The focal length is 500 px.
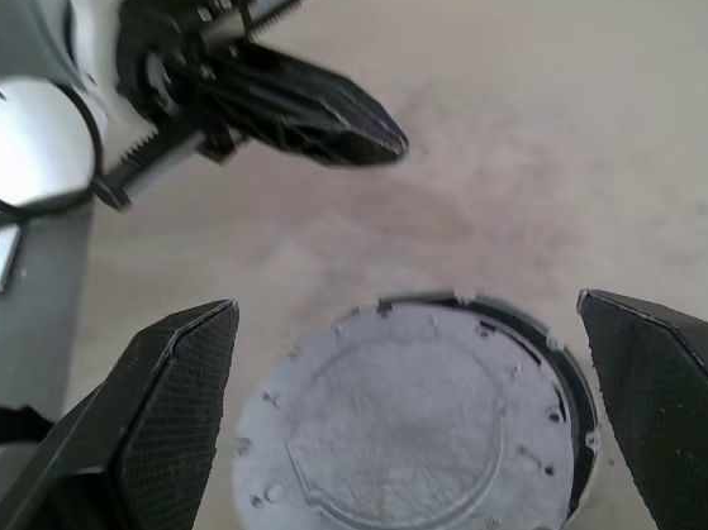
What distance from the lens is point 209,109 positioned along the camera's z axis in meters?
0.172

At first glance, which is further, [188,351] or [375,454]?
[375,454]

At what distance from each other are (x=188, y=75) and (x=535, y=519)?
16.4 cm

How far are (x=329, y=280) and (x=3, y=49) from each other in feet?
0.490

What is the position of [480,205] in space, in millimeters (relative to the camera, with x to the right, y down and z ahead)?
(63, -29, 243)

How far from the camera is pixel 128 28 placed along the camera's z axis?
15.8cm

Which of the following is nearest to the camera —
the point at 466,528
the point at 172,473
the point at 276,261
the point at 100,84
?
the point at 172,473

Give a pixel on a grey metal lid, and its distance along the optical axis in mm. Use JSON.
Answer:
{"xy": [409, 440], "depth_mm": 131}

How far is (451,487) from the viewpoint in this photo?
0.121 m

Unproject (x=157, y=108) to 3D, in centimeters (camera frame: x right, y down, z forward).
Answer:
(-6.8, -5.5, 17.5)

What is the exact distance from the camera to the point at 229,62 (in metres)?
0.163

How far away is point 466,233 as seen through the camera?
0.232 m

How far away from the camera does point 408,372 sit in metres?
0.143

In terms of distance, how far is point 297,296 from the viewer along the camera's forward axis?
22.5cm

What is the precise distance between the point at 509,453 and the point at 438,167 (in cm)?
17.5

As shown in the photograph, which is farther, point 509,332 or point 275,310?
point 275,310

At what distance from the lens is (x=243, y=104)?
159mm

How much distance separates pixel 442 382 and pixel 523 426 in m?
0.024
